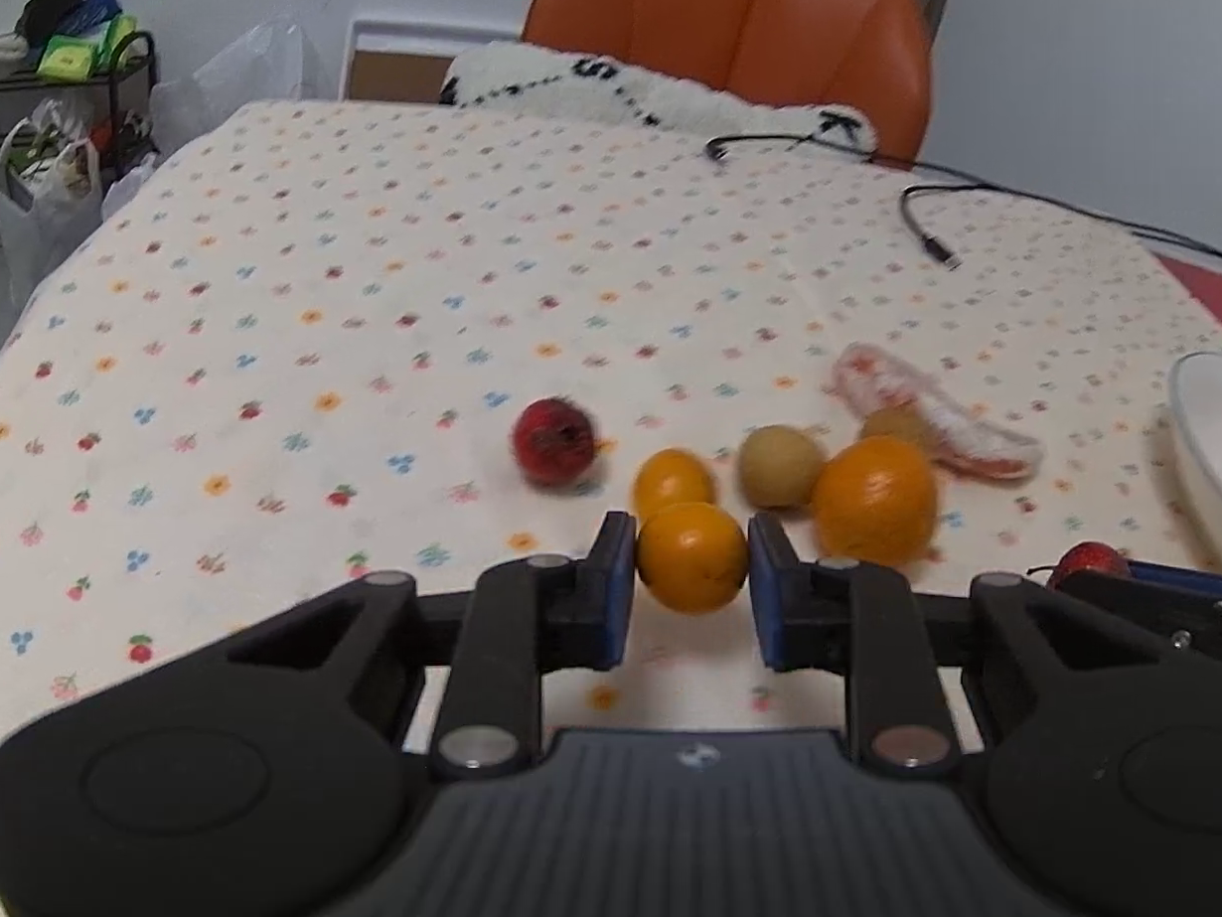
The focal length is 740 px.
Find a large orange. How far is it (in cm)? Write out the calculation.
Location: (872, 505)
Edge pixels: (815, 489), (937, 508)
Apparent size = sqrt((937 - 815)^2 + (508 - 489)^2) = 123 px
Real size ≈ 3.4 cm
Distance = focal length * real size / apparent size = 740 * 3.4 / 123 = 20.5 cm
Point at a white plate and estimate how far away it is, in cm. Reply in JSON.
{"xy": [1220, 396], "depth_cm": 31.0}
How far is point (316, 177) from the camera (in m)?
0.33
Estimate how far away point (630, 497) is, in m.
0.20
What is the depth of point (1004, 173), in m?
1.43
